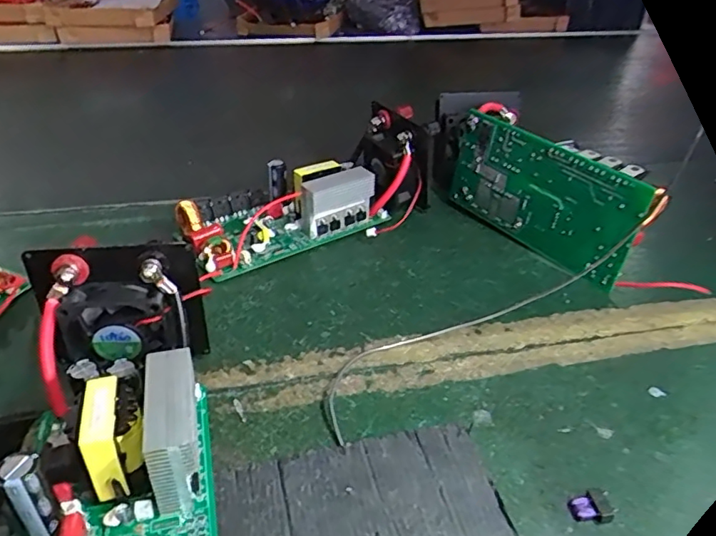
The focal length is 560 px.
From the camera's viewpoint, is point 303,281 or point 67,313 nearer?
point 67,313

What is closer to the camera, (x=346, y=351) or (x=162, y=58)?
(x=346, y=351)

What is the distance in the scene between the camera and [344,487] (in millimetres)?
302

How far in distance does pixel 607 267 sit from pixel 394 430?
0.233m

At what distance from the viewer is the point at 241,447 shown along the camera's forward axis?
329 mm

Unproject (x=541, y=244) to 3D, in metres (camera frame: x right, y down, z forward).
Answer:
(0.163, -0.021, 0.499)

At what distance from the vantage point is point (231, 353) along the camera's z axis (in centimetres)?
39.5

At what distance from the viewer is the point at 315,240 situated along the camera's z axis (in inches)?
20.22

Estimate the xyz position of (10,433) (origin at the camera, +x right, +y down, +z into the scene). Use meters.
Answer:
(-0.218, 0.103, 0.352)

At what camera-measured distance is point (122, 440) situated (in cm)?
27.8

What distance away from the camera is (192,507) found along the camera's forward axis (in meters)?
0.289

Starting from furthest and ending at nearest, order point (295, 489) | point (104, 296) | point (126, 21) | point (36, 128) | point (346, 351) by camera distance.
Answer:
point (36, 128), point (126, 21), point (346, 351), point (104, 296), point (295, 489)

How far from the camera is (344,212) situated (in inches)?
20.49

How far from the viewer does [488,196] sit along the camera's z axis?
0.531 m

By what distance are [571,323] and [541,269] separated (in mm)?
72

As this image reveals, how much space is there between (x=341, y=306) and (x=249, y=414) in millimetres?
120

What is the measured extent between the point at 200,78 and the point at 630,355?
3.906 ft

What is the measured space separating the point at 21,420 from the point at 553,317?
37.1 centimetres

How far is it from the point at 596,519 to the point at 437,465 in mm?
85

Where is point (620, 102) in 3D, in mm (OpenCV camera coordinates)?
(444, -280, 952)

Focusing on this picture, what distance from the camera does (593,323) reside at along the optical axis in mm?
423

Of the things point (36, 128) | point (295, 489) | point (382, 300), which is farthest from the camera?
point (36, 128)
